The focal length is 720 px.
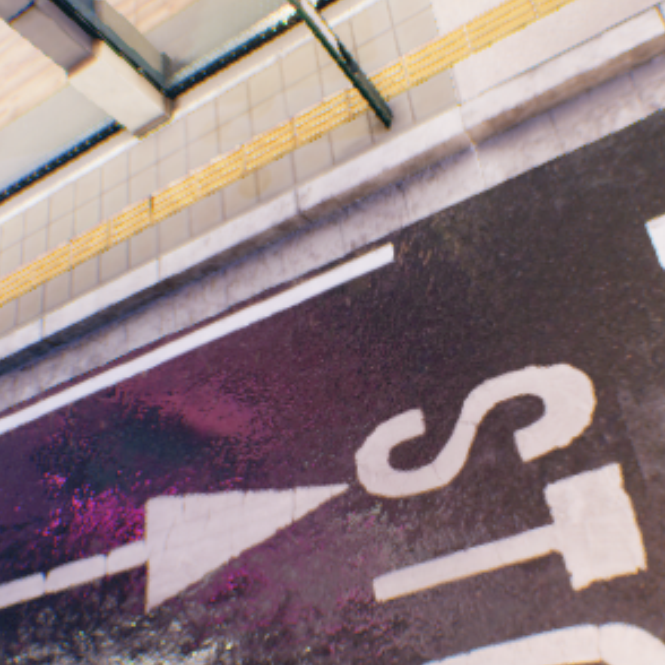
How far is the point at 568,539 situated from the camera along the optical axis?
379 centimetres

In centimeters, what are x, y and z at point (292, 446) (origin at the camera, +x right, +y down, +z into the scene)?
(-25, 81, 502)

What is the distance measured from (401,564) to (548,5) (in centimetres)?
387

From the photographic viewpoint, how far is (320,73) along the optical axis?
6029 mm

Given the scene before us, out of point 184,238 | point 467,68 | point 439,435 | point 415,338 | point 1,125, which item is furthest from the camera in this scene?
point 1,125

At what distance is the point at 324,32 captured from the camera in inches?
186

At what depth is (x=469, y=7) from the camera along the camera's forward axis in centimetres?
540

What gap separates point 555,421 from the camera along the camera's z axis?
408 centimetres

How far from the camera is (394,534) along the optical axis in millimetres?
4352

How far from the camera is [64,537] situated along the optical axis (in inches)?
232

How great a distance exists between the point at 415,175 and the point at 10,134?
5.29 meters

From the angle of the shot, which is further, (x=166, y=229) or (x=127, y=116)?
(x=127, y=116)

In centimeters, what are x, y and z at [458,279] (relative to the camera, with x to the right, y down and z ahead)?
(86, -34, 481)

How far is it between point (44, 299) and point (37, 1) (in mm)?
2485

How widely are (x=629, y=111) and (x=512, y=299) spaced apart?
143 cm

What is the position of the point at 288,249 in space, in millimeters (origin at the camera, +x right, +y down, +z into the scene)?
(-318, -627, 5741)

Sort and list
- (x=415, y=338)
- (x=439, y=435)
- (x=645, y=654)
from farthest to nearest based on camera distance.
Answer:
(x=415, y=338)
(x=439, y=435)
(x=645, y=654)

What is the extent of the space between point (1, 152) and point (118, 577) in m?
5.23

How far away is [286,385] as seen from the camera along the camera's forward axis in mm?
5259

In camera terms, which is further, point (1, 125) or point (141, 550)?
point (1, 125)

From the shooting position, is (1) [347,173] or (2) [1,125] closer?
(1) [347,173]

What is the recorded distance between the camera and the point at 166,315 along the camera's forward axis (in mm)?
6224

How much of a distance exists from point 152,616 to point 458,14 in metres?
4.89
